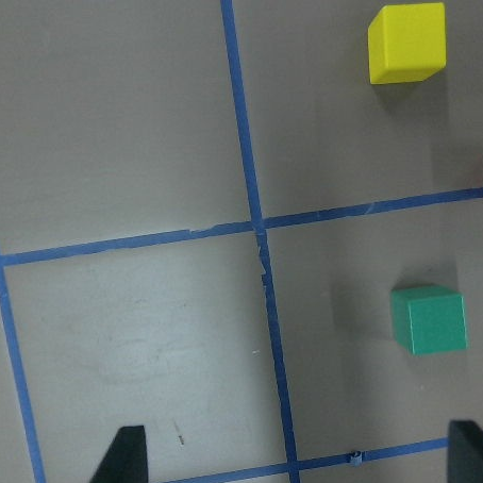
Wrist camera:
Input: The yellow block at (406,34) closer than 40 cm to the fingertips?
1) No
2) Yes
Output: 2
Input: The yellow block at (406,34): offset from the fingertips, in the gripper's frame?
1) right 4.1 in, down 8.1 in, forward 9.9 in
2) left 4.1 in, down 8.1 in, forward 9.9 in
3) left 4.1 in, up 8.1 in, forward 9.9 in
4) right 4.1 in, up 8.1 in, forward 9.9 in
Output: 4
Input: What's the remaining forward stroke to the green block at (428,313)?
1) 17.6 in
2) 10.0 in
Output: 2
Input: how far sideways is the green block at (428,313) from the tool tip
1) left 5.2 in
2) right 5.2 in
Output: 2
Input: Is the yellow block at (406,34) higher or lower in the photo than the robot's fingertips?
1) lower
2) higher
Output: 2
